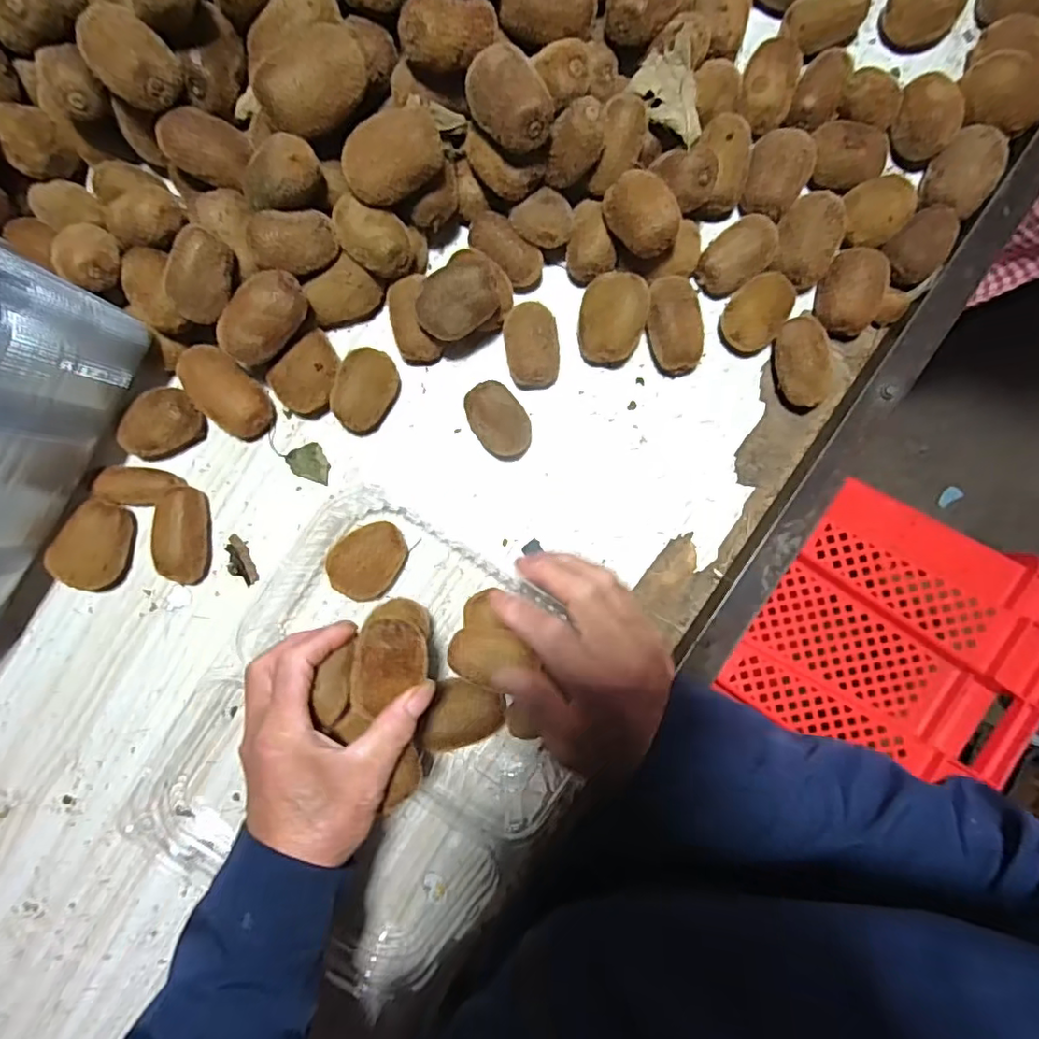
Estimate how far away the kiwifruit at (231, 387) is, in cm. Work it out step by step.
Opposite edges: (181, 354), (268, 431)
Actual span ≈ 9.2 cm
Apparent span = √((268 − 181)² + (431 − 354)²) = 116 px
Focal length ≈ 580 px
Depth = focal length × actual span ÷ apparent span = 580 × 9.2 ÷ 116 = 46.0 cm
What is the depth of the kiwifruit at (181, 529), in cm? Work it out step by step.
Opposite edges: (184, 486), (184, 586)
Actual span ≈ 8.0 cm
Apparent span = 586 − 486 = 100 px
Depth = focal length × actual span ÷ apparent span = 580 × 8.0 ÷ 100 = 46.4 cm
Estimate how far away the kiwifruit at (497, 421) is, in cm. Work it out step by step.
Opposite edges: (473, 387), (523, 456)
Actual span ≈ 6.7 cm
Apparent span = √((523 − 473)² + (456 − 387)²) = 85 px
Depth = focal length × actual span ÷ apparent span = 580 × 6.7 ÷ 85 = 45.7 cm
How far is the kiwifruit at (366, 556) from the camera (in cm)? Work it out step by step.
Opposite edges: (324, 561), (406, 561)
Actual span ≈ 6.4 cm
Apparent span = 406 − 324 = 82 px
Depth = focal length × actual span ÷ apparent span = 580 × 6.4 ÷ 82 = 45.3 cm
